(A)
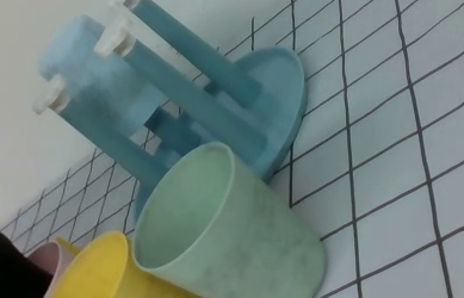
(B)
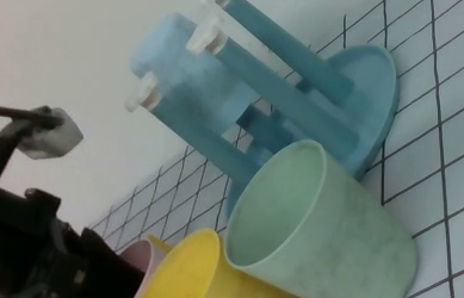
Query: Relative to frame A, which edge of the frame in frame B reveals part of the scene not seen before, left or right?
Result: left
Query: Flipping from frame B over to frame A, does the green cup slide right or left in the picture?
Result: left
